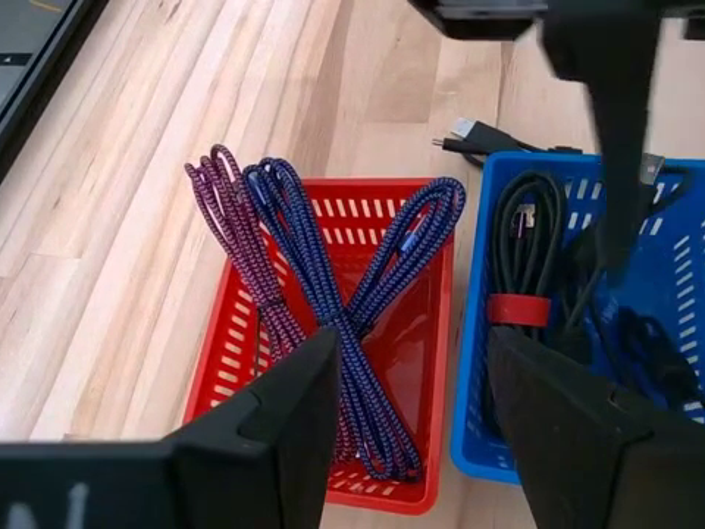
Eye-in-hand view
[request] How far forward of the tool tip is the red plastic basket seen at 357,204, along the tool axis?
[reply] ~15.7 cm
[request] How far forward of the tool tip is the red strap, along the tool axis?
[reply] ~9.7 cm
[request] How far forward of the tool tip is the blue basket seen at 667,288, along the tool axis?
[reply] ~13.4 cm
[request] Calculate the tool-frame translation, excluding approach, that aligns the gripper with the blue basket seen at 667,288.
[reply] 14.3 cm to the right / 3.9 cm down
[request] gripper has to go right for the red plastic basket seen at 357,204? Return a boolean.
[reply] false
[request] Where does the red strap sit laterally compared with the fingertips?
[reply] 5.2 cm to the right
